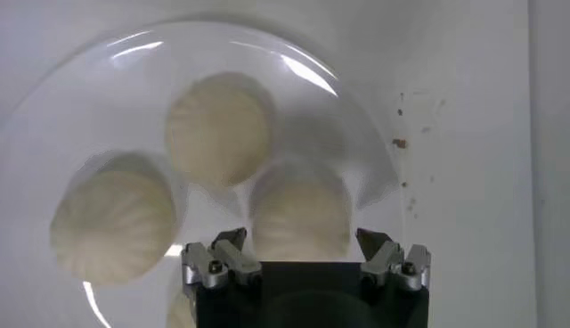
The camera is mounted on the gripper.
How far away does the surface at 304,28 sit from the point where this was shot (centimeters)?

25.5

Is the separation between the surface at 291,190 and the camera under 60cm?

yes

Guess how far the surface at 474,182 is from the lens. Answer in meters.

0.279

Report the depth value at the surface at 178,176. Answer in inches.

9.1

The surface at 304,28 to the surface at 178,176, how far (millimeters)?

166

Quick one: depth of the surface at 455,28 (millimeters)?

280

